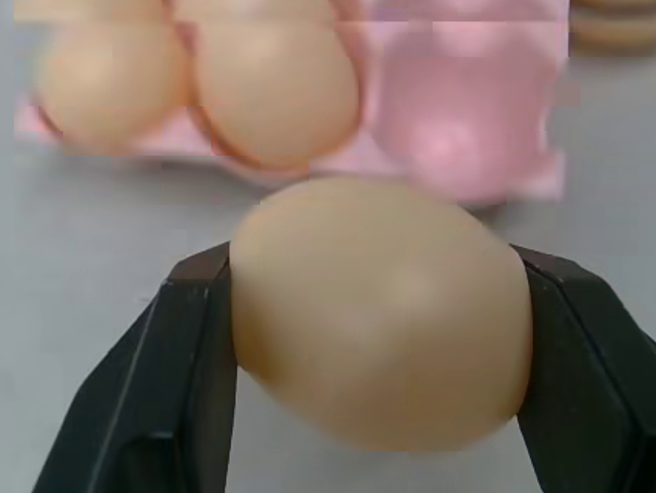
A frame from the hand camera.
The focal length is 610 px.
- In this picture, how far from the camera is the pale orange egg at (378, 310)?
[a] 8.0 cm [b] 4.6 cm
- [a]
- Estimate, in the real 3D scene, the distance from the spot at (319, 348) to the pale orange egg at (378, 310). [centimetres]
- 1.0 cm
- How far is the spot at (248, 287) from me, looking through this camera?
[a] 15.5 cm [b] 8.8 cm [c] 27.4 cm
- [b]
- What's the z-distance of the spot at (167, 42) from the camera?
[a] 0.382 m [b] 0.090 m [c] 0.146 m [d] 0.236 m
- [c]
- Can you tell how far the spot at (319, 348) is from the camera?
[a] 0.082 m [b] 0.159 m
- [a]
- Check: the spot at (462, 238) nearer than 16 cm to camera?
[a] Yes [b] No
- [a]
